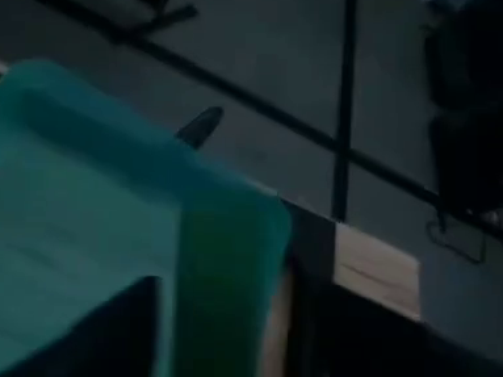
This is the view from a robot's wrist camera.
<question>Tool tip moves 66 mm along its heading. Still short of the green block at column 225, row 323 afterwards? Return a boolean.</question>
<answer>True</answer>
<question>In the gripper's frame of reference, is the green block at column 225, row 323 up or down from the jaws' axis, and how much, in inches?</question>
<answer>4 in down</answer>
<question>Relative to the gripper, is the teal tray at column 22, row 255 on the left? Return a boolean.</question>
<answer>True</answer>
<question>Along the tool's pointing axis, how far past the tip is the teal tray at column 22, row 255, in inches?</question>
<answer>5 in</answer>
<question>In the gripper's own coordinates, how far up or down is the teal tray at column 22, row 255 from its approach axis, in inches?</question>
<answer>2 in down</answer>
